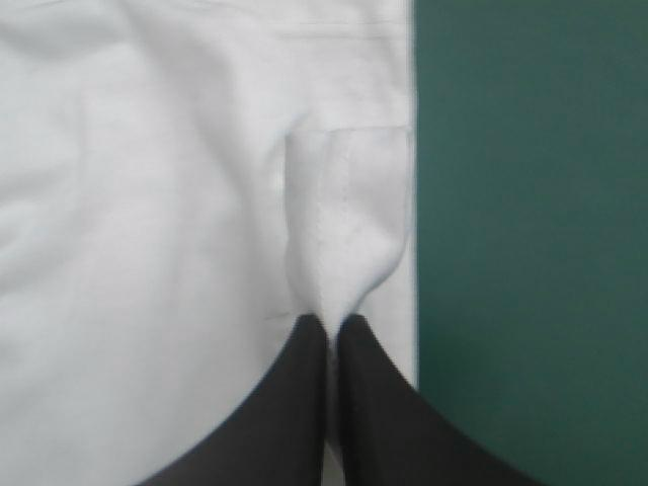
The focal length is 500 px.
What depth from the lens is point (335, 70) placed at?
8.94 inches

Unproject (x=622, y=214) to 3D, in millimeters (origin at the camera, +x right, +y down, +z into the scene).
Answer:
(126, -2, 213)

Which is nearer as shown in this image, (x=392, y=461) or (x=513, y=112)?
(x=392, y=461)

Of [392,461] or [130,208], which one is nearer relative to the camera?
[392,461]

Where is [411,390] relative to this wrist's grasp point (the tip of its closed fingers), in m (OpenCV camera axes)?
(0.014, -0.003, -0.037)

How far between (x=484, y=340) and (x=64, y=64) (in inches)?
8.88

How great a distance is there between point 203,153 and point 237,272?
0.06 m

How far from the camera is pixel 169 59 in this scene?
23.0cm

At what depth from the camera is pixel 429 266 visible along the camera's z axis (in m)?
0.22

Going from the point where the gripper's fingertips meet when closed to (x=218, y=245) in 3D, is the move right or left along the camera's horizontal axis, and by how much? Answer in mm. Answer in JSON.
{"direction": "left", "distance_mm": 47}

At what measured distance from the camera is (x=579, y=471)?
7.92 inches

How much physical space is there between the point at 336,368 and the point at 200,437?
0.425ft

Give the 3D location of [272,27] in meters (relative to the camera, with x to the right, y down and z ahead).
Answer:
(-0.023, -0.087, 0.229)

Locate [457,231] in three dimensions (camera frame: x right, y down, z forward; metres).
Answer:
(0.058, 0.005, 0.217)

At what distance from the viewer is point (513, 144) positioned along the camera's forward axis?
220 millimetres

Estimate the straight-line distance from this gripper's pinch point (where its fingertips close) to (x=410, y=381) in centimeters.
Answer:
9.4

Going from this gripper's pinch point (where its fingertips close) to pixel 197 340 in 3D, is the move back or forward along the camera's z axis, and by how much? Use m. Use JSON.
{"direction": "forward", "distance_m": 0.093}

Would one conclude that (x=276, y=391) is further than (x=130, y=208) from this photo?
No

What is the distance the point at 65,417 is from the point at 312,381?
17.5cm

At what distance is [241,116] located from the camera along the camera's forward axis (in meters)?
0.22

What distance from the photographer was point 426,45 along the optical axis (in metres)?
0.23

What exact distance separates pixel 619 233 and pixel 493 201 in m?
0.05

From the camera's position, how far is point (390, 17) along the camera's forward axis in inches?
9.02

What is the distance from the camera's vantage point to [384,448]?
68 millimetres
